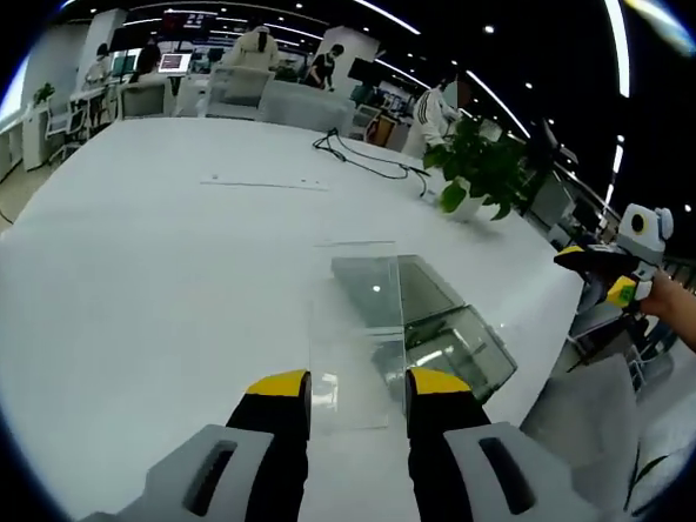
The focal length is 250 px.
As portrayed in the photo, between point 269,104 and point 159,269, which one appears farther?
point 269,104

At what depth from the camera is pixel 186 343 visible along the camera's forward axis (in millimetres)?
185

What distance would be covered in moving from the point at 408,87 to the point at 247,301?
561.8 centimetres

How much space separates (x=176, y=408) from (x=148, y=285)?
141 millimetres

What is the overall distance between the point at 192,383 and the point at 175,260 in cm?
15.6

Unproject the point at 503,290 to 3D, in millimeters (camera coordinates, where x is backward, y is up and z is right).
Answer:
(-485, -69, 356)

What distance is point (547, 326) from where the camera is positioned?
44.6 centimetres

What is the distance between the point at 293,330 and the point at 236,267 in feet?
0.351

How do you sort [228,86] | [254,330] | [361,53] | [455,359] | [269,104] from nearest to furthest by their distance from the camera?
[254,330] → [455,359] → [269,104] → [228,86] → [361,53]

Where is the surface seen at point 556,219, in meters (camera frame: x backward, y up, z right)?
(-4.012, 0.944, 4.636)

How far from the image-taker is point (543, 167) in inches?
59.43

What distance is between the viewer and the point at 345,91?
13.443ft

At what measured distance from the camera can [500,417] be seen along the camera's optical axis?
226mm

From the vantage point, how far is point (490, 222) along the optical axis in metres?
0.911

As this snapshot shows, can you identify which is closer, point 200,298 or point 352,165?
point 200,298

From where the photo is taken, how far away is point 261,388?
0.286 feet

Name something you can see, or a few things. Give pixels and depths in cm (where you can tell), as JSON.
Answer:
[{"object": "clear divider", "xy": [353, 335]}, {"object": "box", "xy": [450, 340], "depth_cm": 30.9}]

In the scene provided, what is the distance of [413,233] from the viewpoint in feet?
1.706
